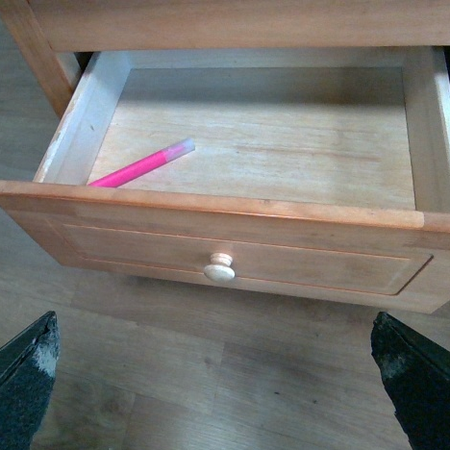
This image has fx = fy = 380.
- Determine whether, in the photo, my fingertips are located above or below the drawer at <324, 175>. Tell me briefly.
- In the photo, the fingertips are below the drawer at <324, 175>.
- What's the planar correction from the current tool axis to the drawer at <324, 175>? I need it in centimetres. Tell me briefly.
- Go 13.6 centimetres right and 6.7 centimetres down.
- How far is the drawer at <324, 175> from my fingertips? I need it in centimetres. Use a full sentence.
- Measured at the fingertips, my distance to the drawer at <324, 175> is 31.8 centimetres.
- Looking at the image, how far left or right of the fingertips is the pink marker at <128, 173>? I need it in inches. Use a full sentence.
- Laterally, the pink marker at <128, 173> lies away from the gripper tips by 2.4 inches left.
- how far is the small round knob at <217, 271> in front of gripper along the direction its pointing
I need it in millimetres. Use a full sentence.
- To be level with the small round knob at <217, 271>, the gripper must still advance 170 millimetres.
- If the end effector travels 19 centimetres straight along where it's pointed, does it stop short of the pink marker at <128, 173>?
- Yes.
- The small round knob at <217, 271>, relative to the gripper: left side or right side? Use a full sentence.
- Relative to the end effector, the small round knob at <217, 271> falls on the right.
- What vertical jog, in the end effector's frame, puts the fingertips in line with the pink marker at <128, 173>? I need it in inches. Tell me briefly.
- Go 3.1 inches down.
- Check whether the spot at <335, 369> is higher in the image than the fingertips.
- No.
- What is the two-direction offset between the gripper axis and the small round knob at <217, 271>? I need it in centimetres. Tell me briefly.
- It's 2.4 centimetres right and 10.5 centimetres down.
